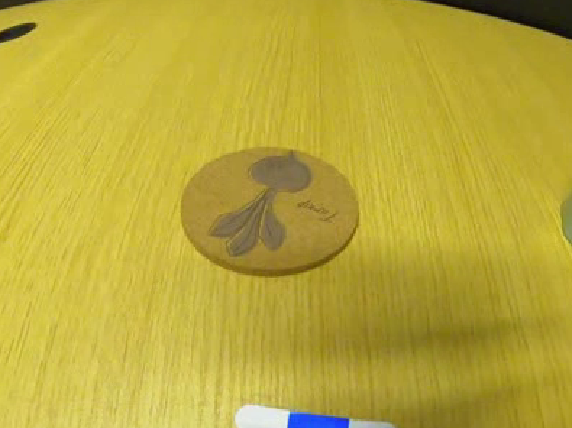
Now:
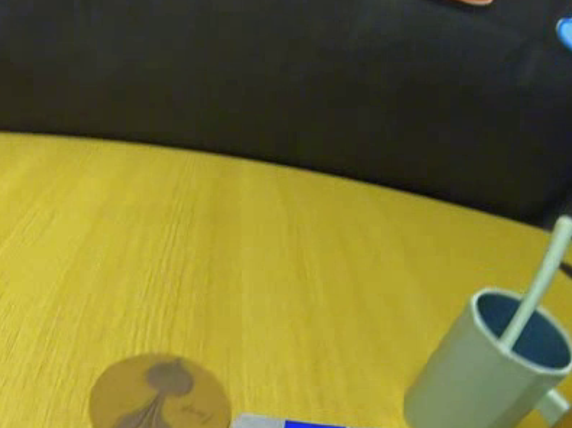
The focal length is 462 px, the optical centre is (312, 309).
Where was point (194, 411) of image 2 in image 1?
[314, 207]
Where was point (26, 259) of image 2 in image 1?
[107, 82]
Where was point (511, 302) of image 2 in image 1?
out of view
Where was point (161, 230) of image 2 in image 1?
[262, 46]
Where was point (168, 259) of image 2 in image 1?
[273, 69]
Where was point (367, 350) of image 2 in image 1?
[513, 163]
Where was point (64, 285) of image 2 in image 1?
[152, 98]
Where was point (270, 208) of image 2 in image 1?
[383, 29]
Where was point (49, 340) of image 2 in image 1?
[134, 150]
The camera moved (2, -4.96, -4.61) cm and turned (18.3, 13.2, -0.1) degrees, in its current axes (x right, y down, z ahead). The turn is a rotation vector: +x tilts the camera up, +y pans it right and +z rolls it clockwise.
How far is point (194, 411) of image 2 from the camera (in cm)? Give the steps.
Same point in image 1: (314, 207)
Lens distortion: too large to triangulate
Estimated depth ≈ 25.0 cm
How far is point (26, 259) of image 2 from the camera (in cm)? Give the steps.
Same point in image 1: (107, 82)
Lens distortion: too large to triangulate
Estimated depth ≈ 31.6 cm
